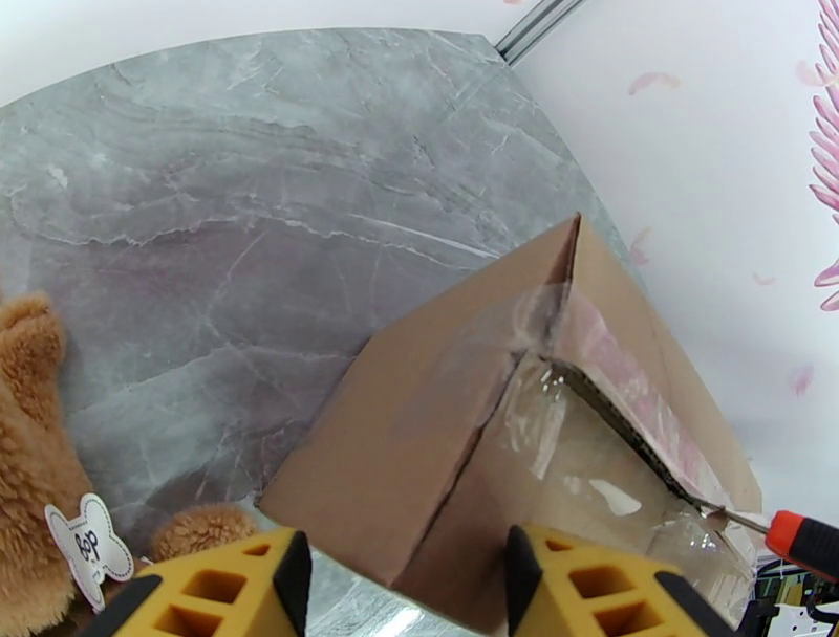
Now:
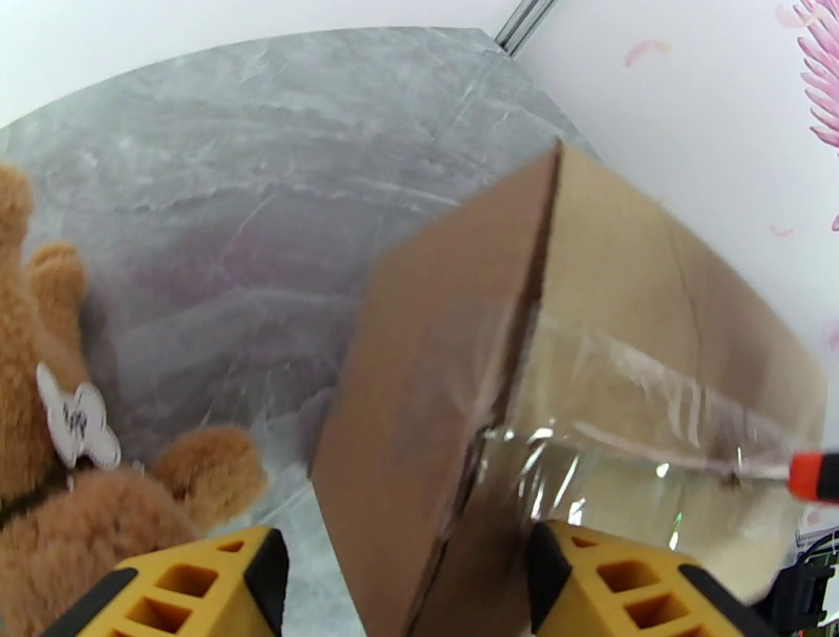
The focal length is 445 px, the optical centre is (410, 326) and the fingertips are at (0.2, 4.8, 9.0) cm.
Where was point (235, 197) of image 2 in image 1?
[223, 233]
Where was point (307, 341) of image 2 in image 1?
[303, 404]
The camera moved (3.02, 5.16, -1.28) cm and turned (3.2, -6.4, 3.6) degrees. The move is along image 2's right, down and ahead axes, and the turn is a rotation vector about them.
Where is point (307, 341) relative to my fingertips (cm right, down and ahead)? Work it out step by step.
Same point in image 1: (303, 404)
Lens distortion: small
Corrected for the turn = (303, 404) rotated by (-3.2, 6.4, -3.6) degrees = (359, 433)
Parallax in y = 433 - 341 = 92 px
Pixels from centre = 433 - 326 = 107 px
Depth = (focal length * move down - pixels from centre * move ahead) / parallax = (445 * 5.16 - 107 * (-1.28)) / 92 = (2296.2 - (-136.96)) / 92 = 2433.16 / 92 = 26.4 cm
Right of the camera ~ -6.3 cm
Down from the camera ~ 0.9 cm
From the fingertips = (right, down, depth) - fingertips = (-6.3, 0.9, 26.4) - (0.2, 4.8, 9.0) = (-6.5, -3.9, 17.4) cm
Between the fingers? no
